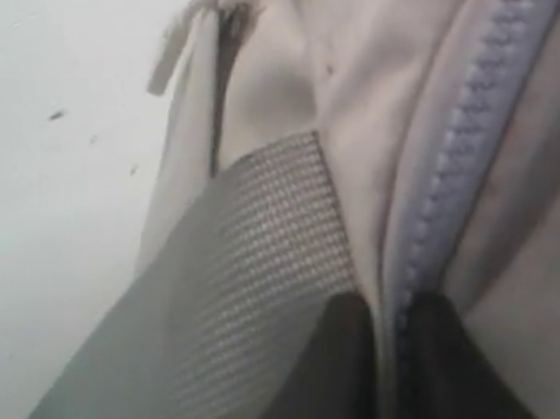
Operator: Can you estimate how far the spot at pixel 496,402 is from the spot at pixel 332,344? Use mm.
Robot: 24
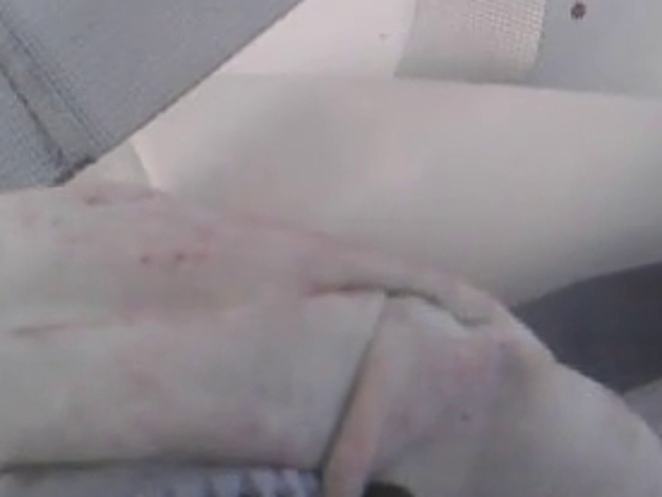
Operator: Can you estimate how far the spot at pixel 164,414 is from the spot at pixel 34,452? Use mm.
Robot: 13
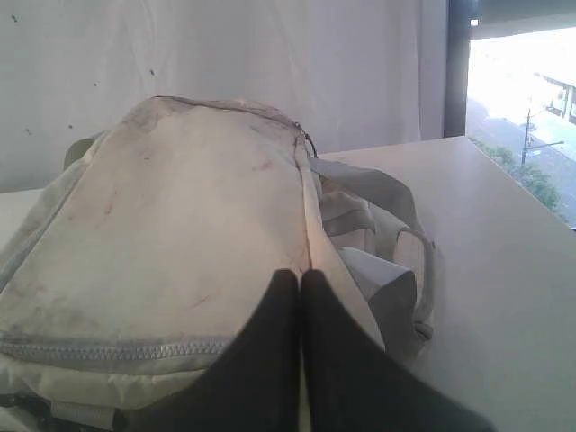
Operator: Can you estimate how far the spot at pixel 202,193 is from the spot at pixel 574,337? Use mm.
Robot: 310
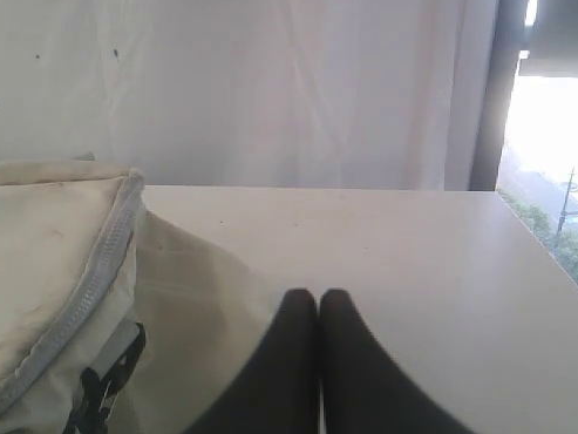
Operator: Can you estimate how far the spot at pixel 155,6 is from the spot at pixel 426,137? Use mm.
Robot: 381
